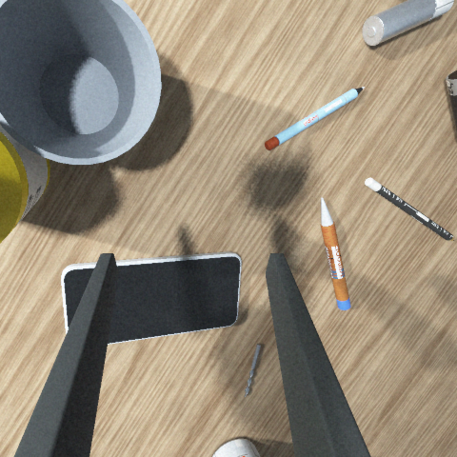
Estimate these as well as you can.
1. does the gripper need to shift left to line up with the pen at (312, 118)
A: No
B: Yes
A
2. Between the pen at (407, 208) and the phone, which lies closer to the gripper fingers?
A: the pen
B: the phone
B
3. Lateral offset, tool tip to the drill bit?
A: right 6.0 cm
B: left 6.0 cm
A
